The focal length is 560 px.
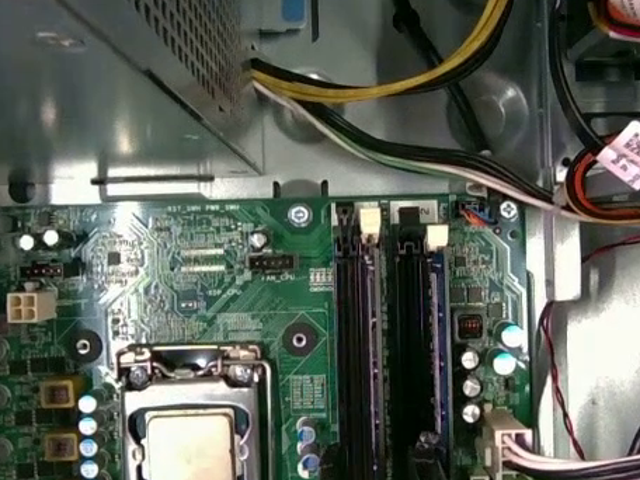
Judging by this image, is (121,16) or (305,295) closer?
(121,16)

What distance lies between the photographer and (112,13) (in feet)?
0.226

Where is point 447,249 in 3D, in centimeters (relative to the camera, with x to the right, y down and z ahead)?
(4.1, 0.3, 17.6)

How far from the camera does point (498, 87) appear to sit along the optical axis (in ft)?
0.667

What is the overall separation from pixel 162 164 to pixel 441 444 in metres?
0.124

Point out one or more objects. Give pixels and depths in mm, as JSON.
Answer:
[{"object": "silver square processor", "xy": [190, 455], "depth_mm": 190}, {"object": "green printed motherboard", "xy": [223, 284], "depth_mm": 196}]

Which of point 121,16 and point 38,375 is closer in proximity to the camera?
point 121,16

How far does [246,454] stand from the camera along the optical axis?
190 mm

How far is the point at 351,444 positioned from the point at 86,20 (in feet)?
0.522

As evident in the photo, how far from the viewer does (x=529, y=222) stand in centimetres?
19.9

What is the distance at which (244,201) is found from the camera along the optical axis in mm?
197

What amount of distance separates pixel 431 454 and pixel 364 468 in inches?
2.09

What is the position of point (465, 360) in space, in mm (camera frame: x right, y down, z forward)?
(48, 40, 182)

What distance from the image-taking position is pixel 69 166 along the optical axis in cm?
17.0

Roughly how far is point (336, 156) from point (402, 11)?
0.193ft

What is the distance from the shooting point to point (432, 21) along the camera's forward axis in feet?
0.672

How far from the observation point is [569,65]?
0.196 m
